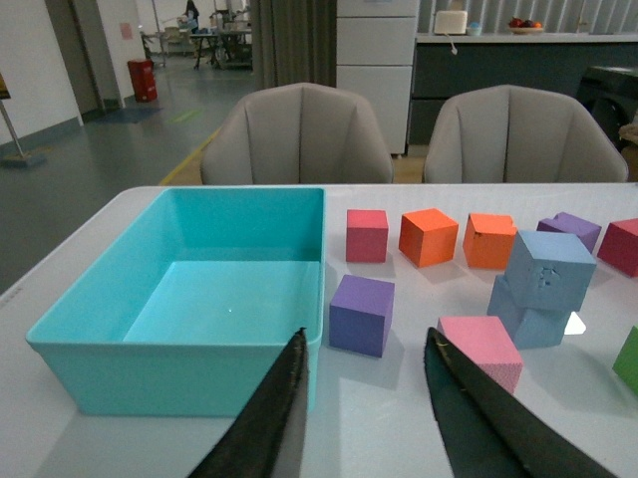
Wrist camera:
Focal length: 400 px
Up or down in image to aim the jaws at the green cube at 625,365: down
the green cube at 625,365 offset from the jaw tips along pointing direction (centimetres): 20
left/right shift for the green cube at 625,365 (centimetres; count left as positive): -30
